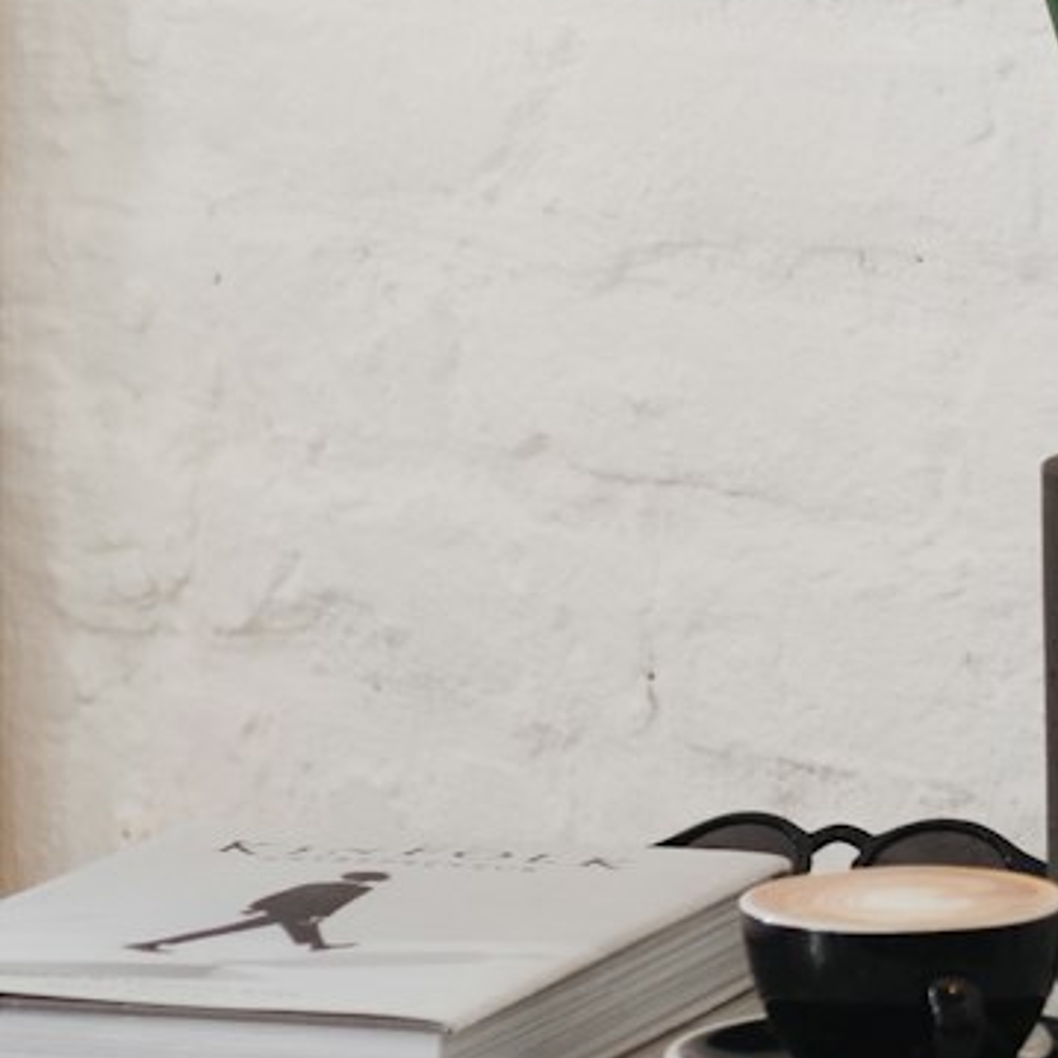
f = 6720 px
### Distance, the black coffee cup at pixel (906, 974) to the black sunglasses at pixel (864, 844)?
0.17 m

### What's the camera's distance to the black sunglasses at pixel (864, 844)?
2.19 m

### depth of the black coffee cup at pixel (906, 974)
2.03 m

